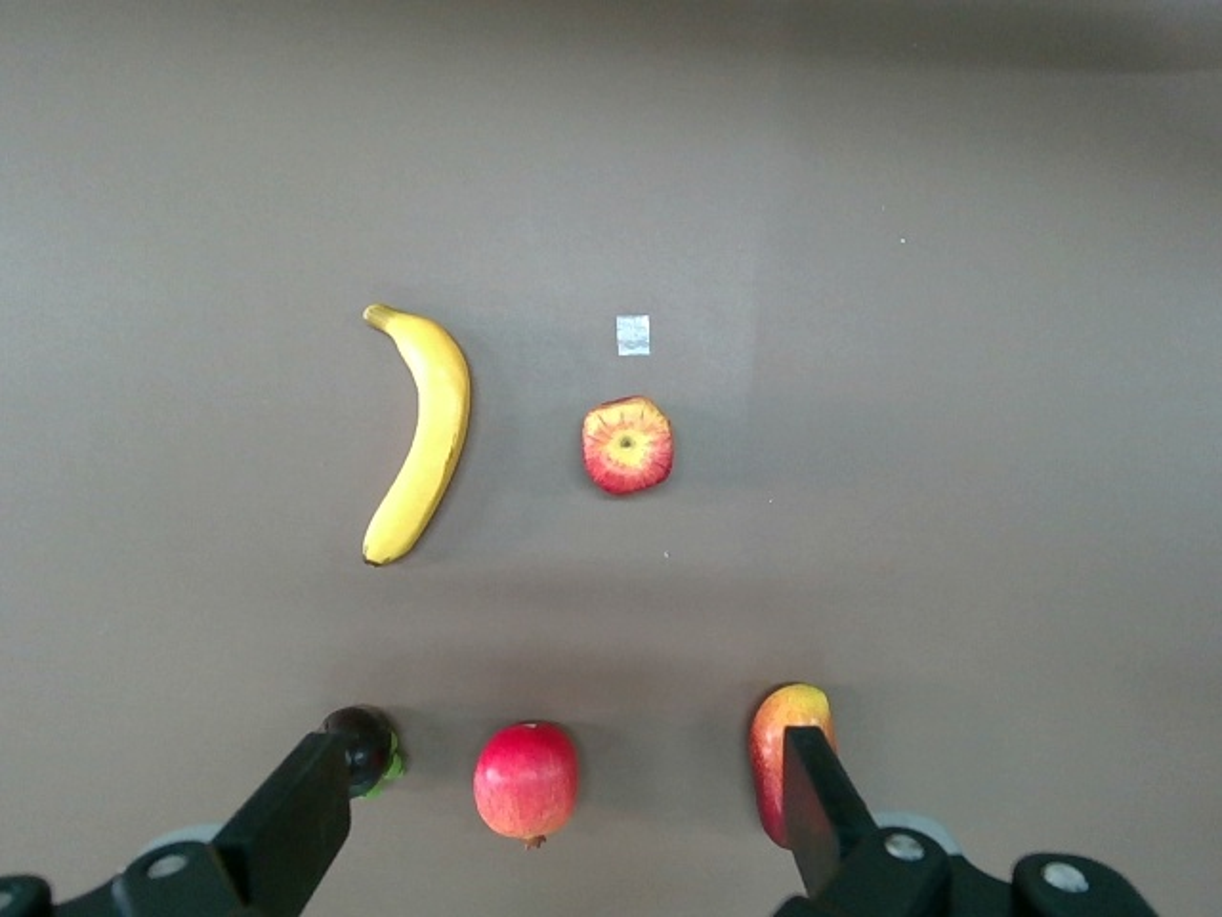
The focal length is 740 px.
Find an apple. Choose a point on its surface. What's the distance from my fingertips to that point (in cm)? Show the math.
Where the fingertips would meet: at (570, 746), depth: about 16.4 cm
Apple: at (625, 430), depth: about 50.3 cm
Forward = object depth - fingertip depth = 50.3 - 16.4 = 33.9 cm
Right of the fingertips: about 1.6 cm
Down from the fingertips: about -8.7 cm
Straight-line distance = sqrt(forward^2 + right^2 + down^2) = sqrt(33.9^2 + 1.6^2 + (-8.7)^2) = 35.0 cm
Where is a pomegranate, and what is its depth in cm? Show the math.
Pixel: (527, 763)
Opposite edges: (526, 723), (526, 845)
Size in pixels = 845 - 723 = 122 px
Real size: about 8.2 cm
Depth = focal length * real size / size in pixels = 740 * 8.2 / 122 = 49.7 cm
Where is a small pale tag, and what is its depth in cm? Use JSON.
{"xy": [631, 325], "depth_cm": 55.8}
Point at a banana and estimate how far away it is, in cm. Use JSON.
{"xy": [434, 362], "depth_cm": 52.8}
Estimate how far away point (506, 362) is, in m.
0.559
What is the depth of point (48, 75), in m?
0.541
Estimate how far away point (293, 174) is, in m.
0.548
